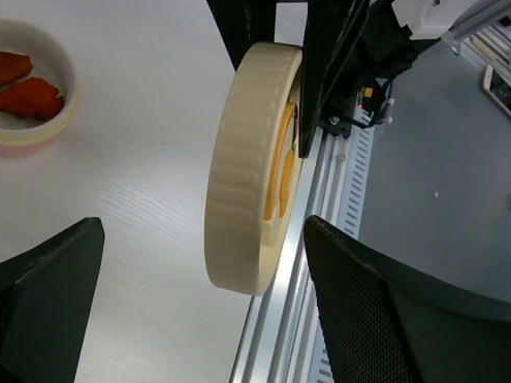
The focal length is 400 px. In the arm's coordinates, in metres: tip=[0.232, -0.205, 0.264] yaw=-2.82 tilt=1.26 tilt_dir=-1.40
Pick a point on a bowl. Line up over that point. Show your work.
Bowl: at (0, 133)
Going straight down, the gripper lands at: (199, 227)
Error right in the picture ~ -0.087 m
Error up in the picture ~ 0.107 m
Picture right, in the arm's axes = (cos(yaw), sin(yaw)) = (cos(-2.82), sin(-2.82)) = (-0.949, -0.316)
Picture up, in the arm's axes = (-sin(yaw), cos(yaw)) = (0.316, -0.949)
Move = error right * picture right + error up * picture up = -0.087 * (-0.949, -0.316) + 0.107 * (0.316, -0.949) = (0.116, -0.074) m
Goal = tip + move = (0.232, -0.205) + (0.116, -0.074) = (0.348, -0.279) m
Distance to move = sqrt(0.116**2 + (-0.074)**2) = 0.138 m
Already lined up (within 0.02 m)? 0.138 >= 0.02, so no
